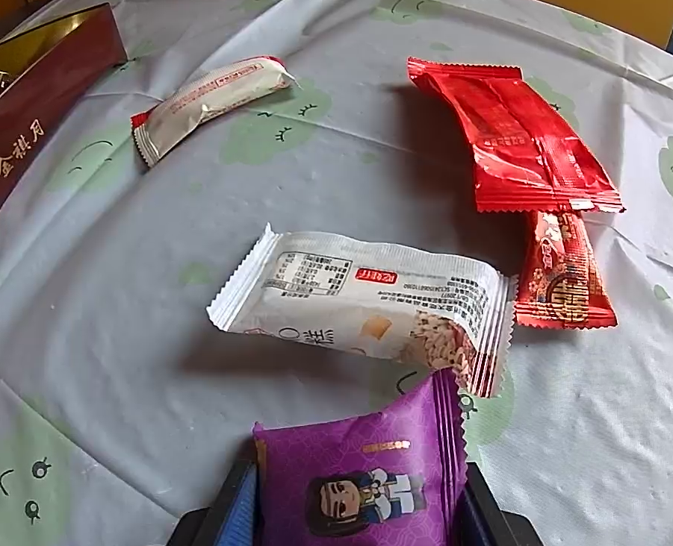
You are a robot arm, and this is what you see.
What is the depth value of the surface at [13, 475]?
12.0 centimetres
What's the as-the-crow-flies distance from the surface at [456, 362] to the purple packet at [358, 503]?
4.8 centimetres
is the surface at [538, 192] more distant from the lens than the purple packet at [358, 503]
yes
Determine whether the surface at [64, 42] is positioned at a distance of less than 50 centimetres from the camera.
yes
